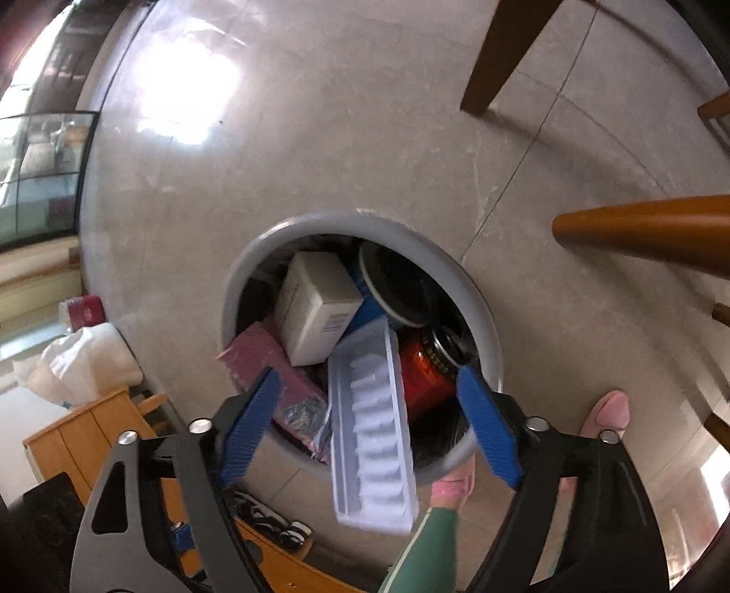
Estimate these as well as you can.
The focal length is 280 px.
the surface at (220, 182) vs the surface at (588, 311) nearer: the surface at (588, 311)
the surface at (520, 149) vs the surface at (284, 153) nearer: the surface at (520, 149)
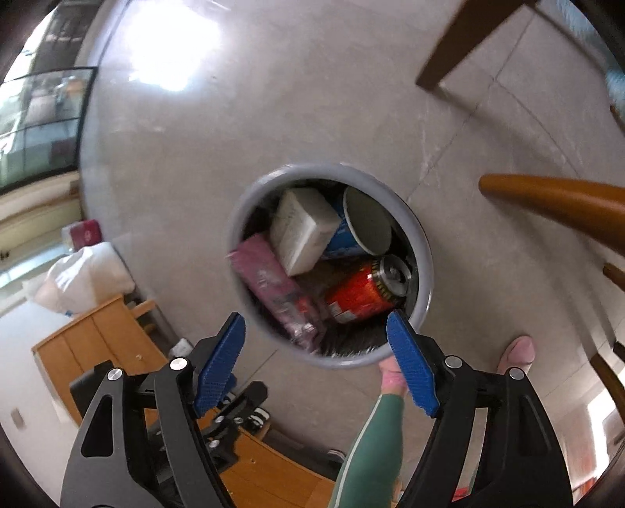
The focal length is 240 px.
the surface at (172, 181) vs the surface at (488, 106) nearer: the surface at (488, 106)
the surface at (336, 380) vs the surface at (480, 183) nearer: the surface at (480, 183)
